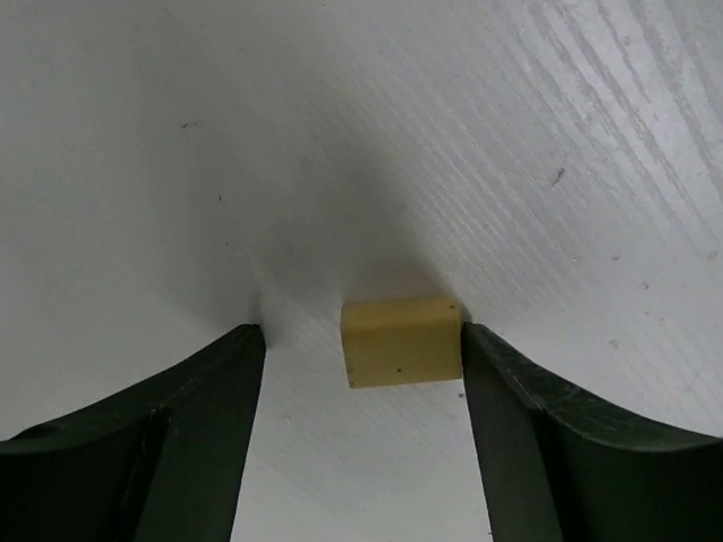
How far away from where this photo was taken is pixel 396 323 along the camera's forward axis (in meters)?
0.137

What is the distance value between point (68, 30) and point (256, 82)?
0.042 metres

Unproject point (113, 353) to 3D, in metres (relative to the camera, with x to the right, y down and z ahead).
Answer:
(-0.074, 0.025, 0.156)

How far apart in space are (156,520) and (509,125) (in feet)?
0.356

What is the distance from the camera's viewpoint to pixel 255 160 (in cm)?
12.9

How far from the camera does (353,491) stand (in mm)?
180

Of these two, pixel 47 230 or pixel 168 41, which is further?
pixel 47 230

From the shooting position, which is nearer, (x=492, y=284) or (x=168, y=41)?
(x=168, y=41)

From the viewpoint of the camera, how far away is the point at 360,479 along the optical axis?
0.177m

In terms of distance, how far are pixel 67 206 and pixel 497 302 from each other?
11.8cm

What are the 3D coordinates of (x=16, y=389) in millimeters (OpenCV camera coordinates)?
(-108, 37, 163)

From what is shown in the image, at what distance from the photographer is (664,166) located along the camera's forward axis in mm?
126

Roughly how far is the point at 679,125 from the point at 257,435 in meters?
0.151

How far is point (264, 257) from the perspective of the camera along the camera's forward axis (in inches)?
5.53

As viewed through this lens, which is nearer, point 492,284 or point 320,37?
point 320,37

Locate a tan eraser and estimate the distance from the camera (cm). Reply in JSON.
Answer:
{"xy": [402, 340], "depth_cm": 13.8}

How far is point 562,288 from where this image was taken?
142 millimetres

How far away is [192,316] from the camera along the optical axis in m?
0.150
